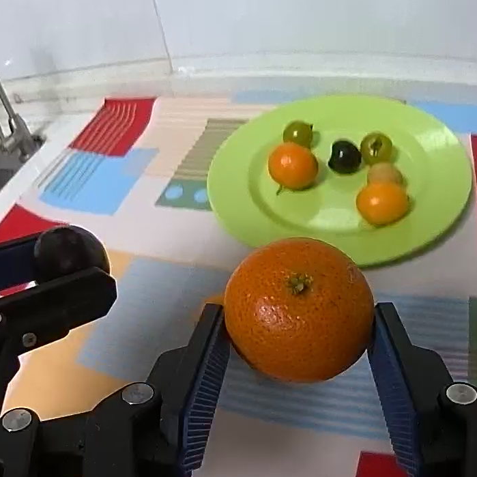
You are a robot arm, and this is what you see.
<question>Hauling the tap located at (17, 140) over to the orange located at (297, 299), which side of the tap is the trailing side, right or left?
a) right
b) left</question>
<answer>b</answer>
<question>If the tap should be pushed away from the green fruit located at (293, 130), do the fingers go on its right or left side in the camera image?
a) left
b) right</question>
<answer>b</answer>
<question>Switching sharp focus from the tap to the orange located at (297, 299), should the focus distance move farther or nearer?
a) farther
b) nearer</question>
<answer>b</answer>
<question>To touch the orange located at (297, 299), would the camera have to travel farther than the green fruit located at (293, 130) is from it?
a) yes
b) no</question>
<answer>b</answer>
